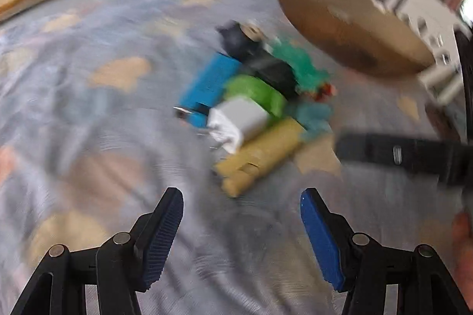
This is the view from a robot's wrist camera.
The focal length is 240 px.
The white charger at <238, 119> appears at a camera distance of 14.8 cm.
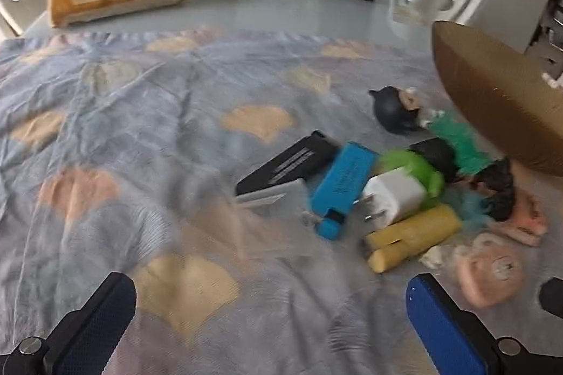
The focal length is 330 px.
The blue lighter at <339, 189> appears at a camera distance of 19.9 cm.
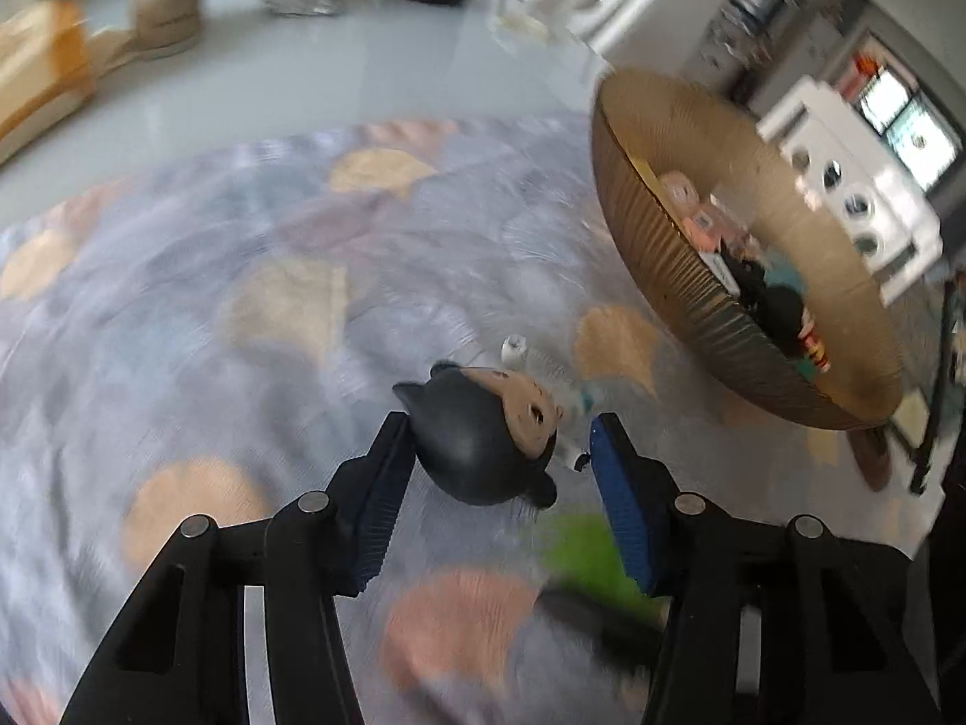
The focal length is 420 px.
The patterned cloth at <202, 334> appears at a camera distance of 12.7 cm.
